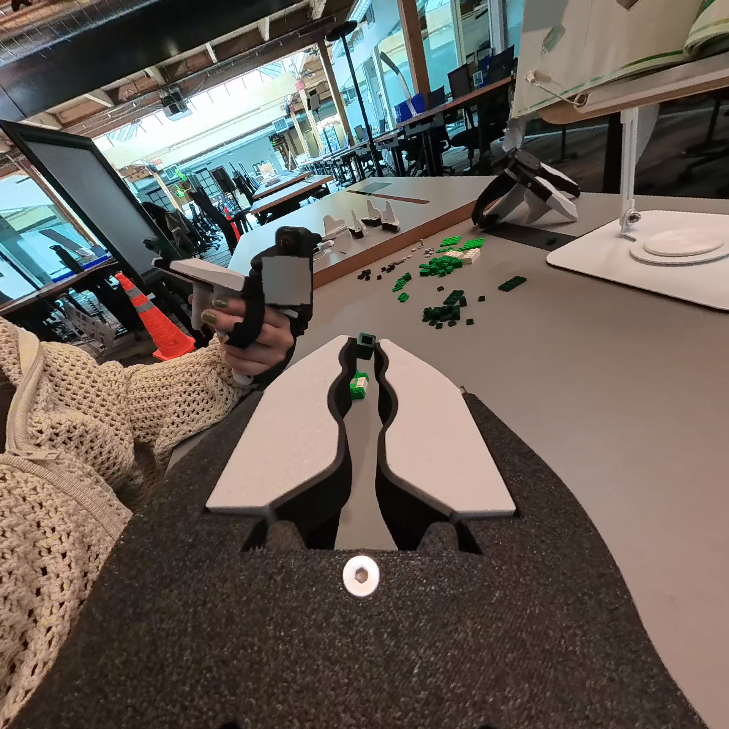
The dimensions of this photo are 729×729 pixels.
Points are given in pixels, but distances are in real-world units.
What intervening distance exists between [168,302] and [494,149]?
4.944m

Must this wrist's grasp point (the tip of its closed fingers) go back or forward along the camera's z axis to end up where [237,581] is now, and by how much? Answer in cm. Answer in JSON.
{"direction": "back", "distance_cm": 9.5}

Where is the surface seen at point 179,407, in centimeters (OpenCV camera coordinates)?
(-22.5, 5.2, 37.2)

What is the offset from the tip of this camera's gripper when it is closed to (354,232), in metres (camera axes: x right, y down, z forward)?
(-0.024, -0.312, 0.601)

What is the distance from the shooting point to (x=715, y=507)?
16.5 cm

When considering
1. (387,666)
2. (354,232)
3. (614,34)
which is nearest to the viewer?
(387,666)

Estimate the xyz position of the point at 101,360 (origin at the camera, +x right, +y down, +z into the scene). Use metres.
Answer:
(-2.708, -0.045, 3.150)

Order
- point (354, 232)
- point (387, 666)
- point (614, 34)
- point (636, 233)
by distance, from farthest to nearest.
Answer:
point (354, 232) → point (636, 233) → point (614, 34) → point (387, 666)

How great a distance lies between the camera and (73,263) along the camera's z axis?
3.175 metres

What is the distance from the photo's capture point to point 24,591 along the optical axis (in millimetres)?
192

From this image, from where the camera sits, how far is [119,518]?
0.276 metres

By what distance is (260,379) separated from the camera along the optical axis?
1.155 feet

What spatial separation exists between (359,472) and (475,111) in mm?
4627

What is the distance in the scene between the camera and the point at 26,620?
0.627 feet

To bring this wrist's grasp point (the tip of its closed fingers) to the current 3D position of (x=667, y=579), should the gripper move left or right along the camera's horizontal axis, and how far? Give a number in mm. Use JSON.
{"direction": "right", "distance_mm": 148}

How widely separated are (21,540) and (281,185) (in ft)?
12.663

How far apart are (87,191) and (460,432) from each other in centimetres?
88.4

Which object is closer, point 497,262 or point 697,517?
point 697,517

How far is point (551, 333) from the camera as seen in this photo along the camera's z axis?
0.308 meters

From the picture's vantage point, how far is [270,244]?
3.589 ft

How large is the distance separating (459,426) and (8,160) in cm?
814.6

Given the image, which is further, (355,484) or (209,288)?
(209,288)

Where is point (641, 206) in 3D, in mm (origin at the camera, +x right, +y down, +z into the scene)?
(403, -230, 446)

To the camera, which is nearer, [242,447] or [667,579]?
[242,447]

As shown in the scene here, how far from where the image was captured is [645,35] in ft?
0.828

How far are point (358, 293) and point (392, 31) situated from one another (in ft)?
21.932

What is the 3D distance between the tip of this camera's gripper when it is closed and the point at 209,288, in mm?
224
